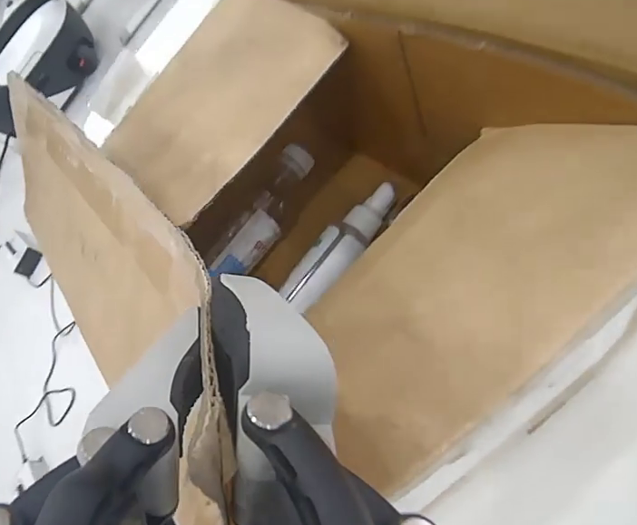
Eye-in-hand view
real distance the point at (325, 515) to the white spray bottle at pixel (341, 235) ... 10.8 inches
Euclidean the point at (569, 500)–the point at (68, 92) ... 93.1 inches
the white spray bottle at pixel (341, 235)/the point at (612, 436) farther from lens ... the white spray bottle at pixel (341, 235)
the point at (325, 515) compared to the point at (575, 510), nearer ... the point at (325, 515)
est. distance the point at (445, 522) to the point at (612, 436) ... 4.2 inches
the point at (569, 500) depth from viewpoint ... 10.2 inches
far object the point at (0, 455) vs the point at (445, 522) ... the point at (0, 455)
